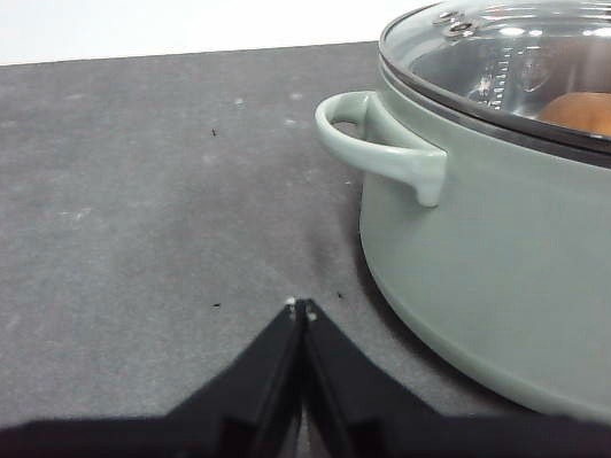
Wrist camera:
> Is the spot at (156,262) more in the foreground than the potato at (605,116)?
no
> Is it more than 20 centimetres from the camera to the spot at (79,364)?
yes
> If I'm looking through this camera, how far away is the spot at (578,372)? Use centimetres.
20.1 centimetres
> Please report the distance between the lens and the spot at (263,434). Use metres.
0.080 metres
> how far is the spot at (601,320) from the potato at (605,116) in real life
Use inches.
5.3 inches
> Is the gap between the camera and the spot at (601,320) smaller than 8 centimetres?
no
